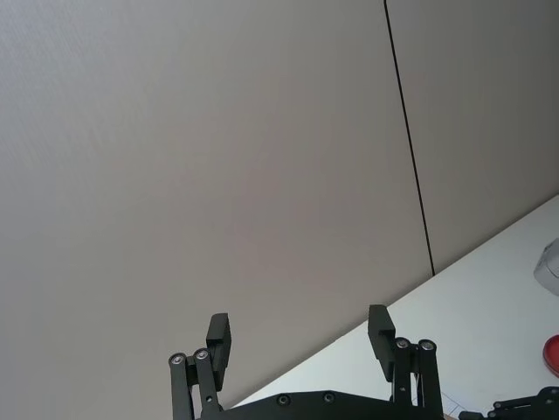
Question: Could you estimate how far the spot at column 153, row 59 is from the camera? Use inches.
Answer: 13.2 inches

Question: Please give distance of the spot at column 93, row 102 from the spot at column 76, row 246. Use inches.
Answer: 5.4 inches

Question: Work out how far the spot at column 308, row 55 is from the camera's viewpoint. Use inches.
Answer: 16.1 inches

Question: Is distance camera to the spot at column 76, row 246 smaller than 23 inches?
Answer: yes

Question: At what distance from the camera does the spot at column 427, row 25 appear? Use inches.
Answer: 19.1 inches

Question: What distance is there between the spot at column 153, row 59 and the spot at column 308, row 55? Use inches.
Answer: 7.1 inches

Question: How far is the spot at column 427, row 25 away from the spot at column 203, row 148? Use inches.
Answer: 14.6 inches

